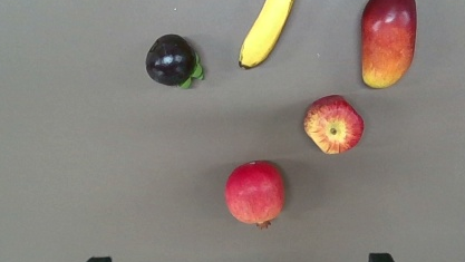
Input: Which side of the frame, left or right, would you cut away to lose the dark round fruit at x=172, y=57 while keeping the red-and-yellow mango-like fruit at x=390, y=10?
Output: left
Input: Which way should the apple at x=332, y=124 slide to reach the farther side edge of the photo, right or left?
Output: left
Input: In the camera image, which one lacks the other on its right side: the red-and-yellow mango-like fruit at x=390, y=10 or the dark round fruit at x=172, y=57?
Output: the red-and-yellow mango-like fruit
